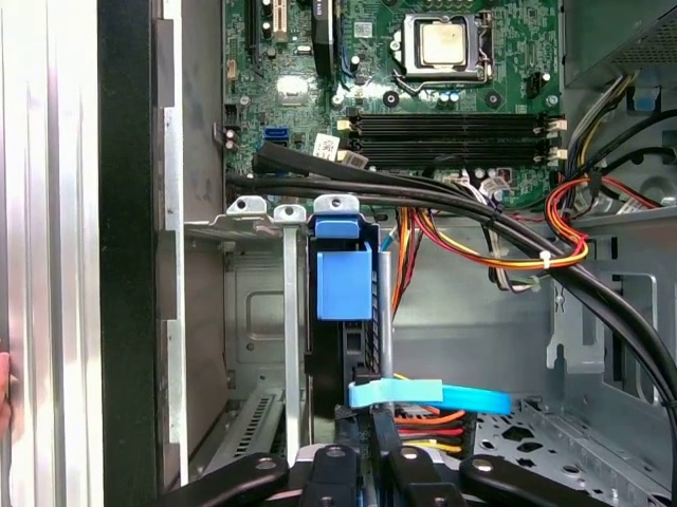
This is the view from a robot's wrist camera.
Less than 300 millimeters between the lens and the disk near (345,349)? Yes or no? yes
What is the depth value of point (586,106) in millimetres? 314
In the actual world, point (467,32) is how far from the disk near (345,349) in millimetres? 256
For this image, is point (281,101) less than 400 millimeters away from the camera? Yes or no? yes
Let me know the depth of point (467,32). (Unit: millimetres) 299
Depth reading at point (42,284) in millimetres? 312
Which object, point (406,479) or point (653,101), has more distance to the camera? point (653,101)
